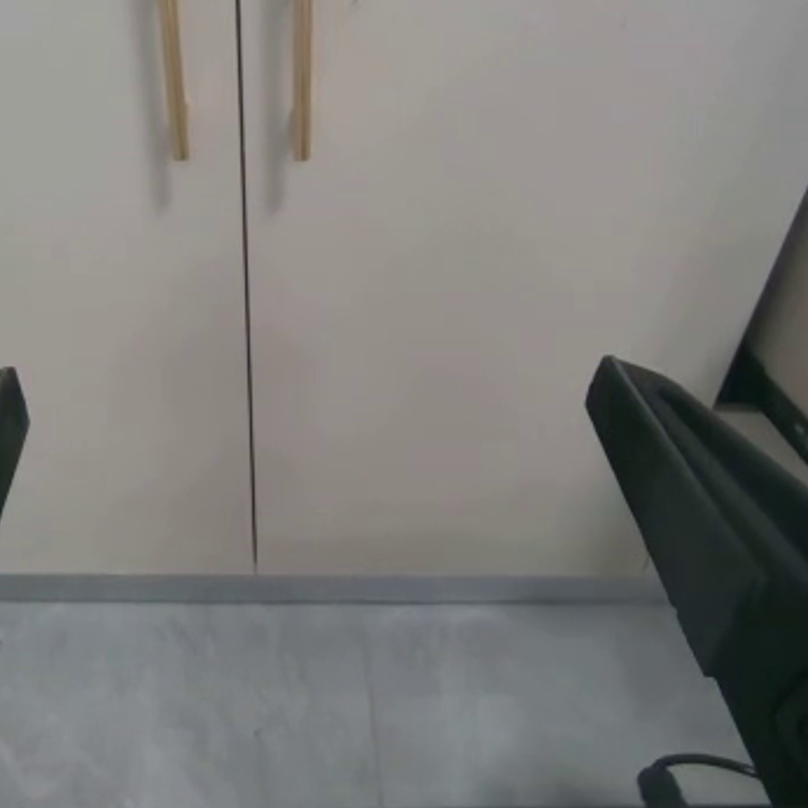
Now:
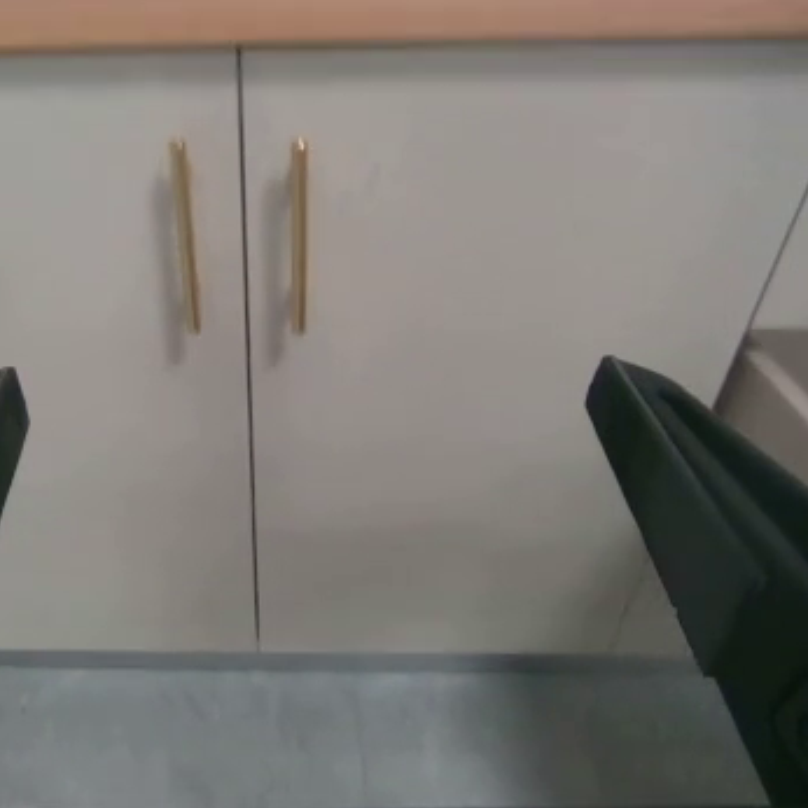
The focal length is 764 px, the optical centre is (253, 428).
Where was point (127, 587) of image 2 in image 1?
[110, 493]
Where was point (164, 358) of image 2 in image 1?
[148, 202]
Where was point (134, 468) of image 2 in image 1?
[115, 343]
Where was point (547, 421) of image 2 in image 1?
[583, 283]
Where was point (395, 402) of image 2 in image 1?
[411, 259]
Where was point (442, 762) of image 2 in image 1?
[459, 695]
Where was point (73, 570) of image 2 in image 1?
[50, 473]
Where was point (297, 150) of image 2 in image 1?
out of view
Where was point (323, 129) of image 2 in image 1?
out of view
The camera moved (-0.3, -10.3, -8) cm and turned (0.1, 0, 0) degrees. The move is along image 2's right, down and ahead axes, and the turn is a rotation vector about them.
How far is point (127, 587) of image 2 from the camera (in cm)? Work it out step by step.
In image 1: (110, 493)
Lens distortion: small
Corrected for the turn = (110, 493) rotated by (-0.1, 0, 0) degrees = (110, 494)
Shift in y = 494 - 587 = -93 px
Pixels from centre = 494 - 428 = 66 px
Depth = (focal length * move down - pixels from centre * move ahead) / shift = (764 * (-10.3) - 66 * (-8)) / (-93) = (-7869.2 - (-528)) / (-93) = -7341.2 / (-93) = 78.9 cm
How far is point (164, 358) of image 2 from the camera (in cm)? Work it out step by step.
In image 1: (148, 202)
Lens distortion: small
Corrected for the turn = (148, 202) rotated by (-0.1, 0, 0) degrees = (148, 203)
Shift in y = 203 - 358 = -155 px
Pixels from centre = 203 - 428 = -225 px
Depth = (focal length * move down - pixels from centre * move ahead) / shift = (764 * (-10.3) - (-225) * (-8)) / (-155) = (-7869.2 - 1800) / (-155) = -9669.2 / (-155) = 62.4 cm
